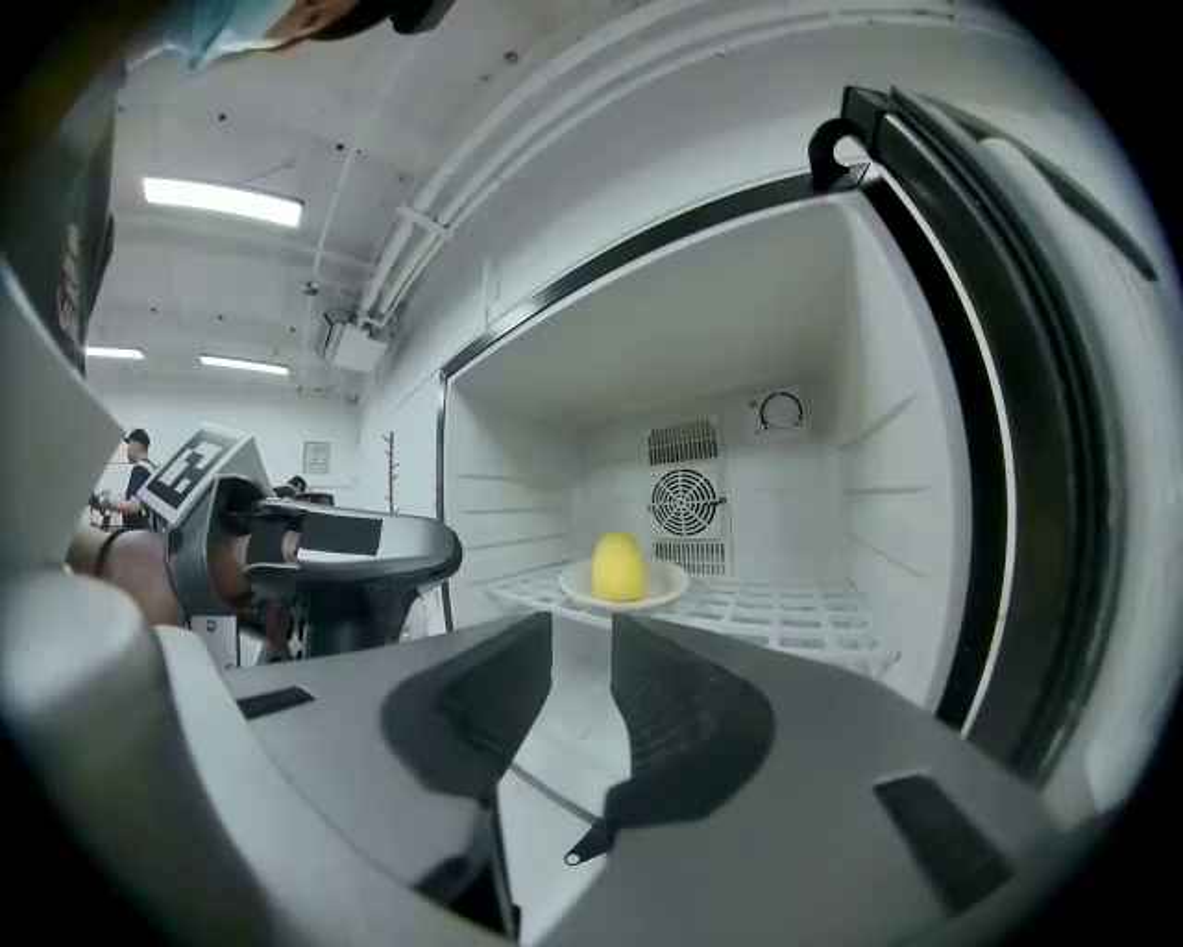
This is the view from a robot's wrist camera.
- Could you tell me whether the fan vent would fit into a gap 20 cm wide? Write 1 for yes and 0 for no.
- 1
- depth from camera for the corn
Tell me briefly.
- 21.0 cm from the camera.
